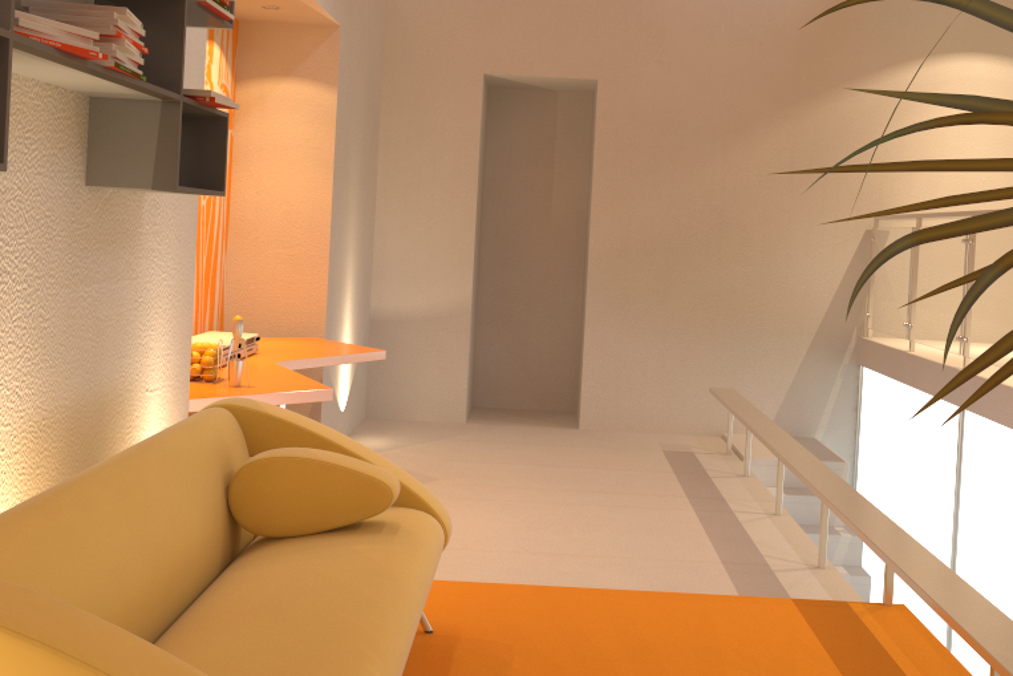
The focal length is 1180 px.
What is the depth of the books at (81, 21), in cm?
279.9
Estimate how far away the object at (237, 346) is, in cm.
476.9
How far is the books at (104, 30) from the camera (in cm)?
280.9
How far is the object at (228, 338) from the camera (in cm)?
580.1
